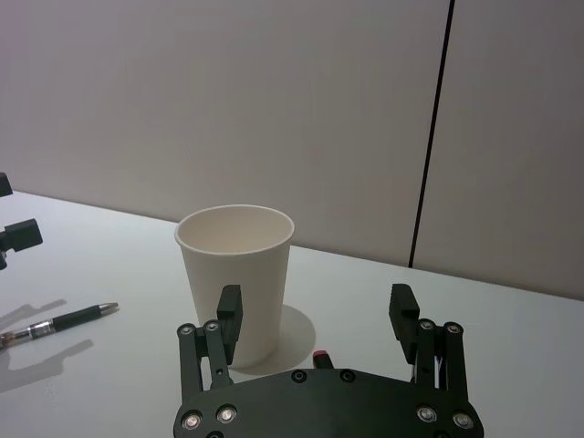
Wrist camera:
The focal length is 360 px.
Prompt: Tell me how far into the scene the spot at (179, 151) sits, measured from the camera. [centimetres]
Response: About 49.9cm.

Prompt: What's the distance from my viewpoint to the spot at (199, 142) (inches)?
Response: I'd say 19.0in.

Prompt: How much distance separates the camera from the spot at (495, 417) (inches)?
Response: The camera is 10.1in from the spot at (495, 417).

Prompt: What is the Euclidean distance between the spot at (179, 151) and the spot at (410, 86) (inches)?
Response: ~12.3in

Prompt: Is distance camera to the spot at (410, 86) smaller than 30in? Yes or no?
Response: yes

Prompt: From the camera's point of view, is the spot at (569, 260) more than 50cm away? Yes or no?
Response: no

